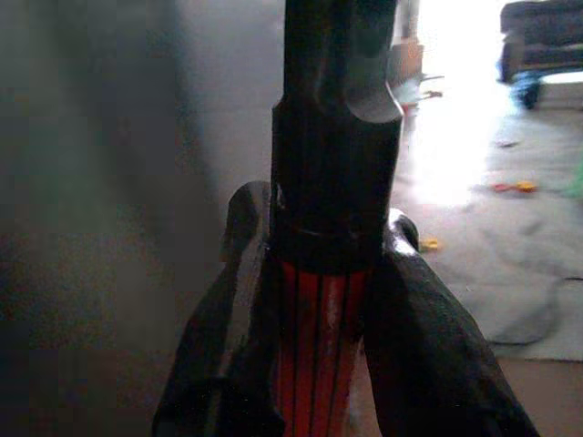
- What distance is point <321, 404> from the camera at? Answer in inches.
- 3.7 inches
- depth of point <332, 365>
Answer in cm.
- 8.7 centimetres
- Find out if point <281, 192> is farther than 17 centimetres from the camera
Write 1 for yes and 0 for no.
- 0
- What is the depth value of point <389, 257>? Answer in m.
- 0.080 metres
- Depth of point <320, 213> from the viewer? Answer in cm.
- 6.7 centimetres
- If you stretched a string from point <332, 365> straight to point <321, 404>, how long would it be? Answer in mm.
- 15 millimetres
